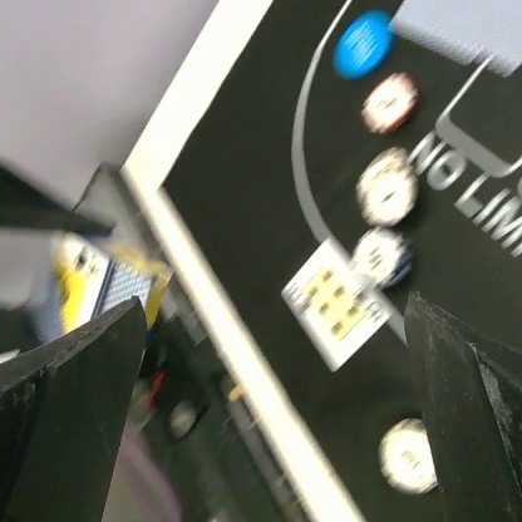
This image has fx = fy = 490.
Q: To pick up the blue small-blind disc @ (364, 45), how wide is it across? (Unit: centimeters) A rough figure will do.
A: 6 centimeters
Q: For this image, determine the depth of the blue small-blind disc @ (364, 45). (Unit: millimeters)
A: 410 millimeters
